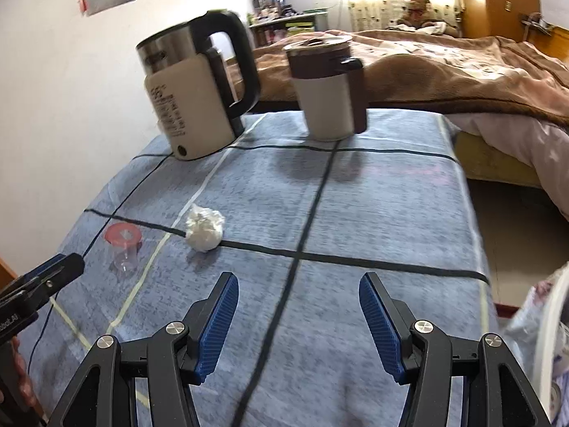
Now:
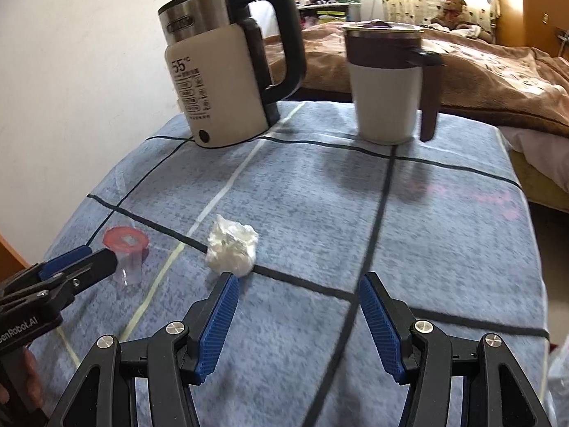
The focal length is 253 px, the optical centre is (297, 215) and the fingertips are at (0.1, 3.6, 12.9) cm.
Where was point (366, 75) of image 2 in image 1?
[307, 86]
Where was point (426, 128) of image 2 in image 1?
[359, 122]
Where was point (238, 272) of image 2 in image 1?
[209, 243]
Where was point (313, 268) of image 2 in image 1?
[266, 237]
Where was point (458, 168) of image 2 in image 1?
[392, 151]
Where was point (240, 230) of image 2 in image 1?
[209, 213]
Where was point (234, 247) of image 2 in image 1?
[204, 223]
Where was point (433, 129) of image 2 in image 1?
[365, 123]
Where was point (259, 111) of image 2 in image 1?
[226, 125]
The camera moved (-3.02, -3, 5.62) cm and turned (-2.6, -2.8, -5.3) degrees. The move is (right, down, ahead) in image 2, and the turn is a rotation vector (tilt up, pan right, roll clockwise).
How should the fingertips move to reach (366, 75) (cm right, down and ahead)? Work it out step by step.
Same point in image 1: (307, 86)
Lens distortion: too large to triangulate
Depth ≈ 21.9 cm
Right of the camera ≈ 6.9 cm
Down from the camera ≈ -14.0 cm
From the fingertips = (right, down, depth) - fingertips = (6.9, -14.0, 21.9) - (0.1, 3.6, 12.9) = (6.8, -17.6, 9.0) cm
Between the fingers? no
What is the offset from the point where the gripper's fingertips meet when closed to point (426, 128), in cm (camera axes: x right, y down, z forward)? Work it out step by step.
Same point in image 1: (359, 122)
Lens distortion: too large to triangulate
Depth ≈ 21.2 cm
Right of the camera ≈ 12.5 cm
Down from the camera ≈ -8.5 cm
From the fingertips = (right, down, depth) - fingertips = (12.5, -8.5, 21.2) - (0.1, 3.6, 12.9) = (12.4, -12.1, 8.3) cm
Between the fingers? no
